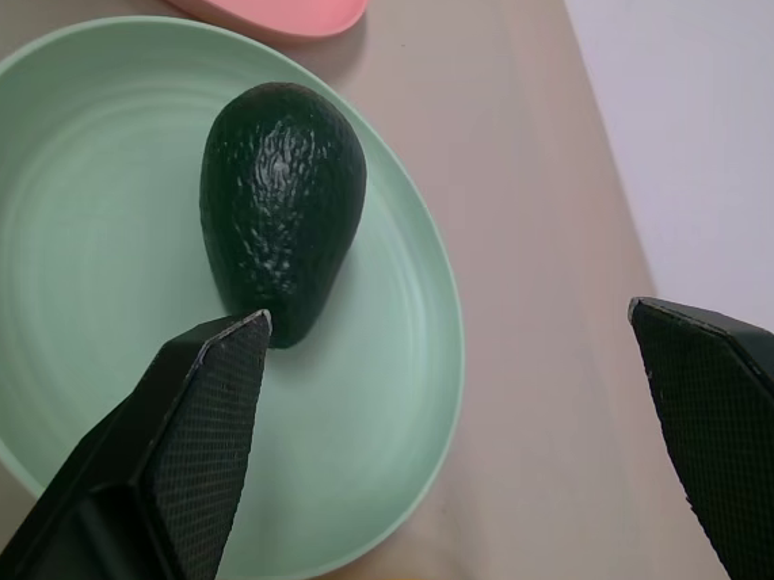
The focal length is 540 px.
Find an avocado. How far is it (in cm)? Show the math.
Location: (283, 172)
Endpoints: (200, 199), (356, 230)
Apparent span = sqrt((356 - 200)^2 + (230 - 199)^2) = 159 px
Actual span ≈ 5.0 cm
Depth = focal length * actual span / apparent span = 540 * 5.0 / 159 = 17.0 cm
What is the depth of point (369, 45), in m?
0.307
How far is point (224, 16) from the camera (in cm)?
20.5
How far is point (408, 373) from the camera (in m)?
0.232
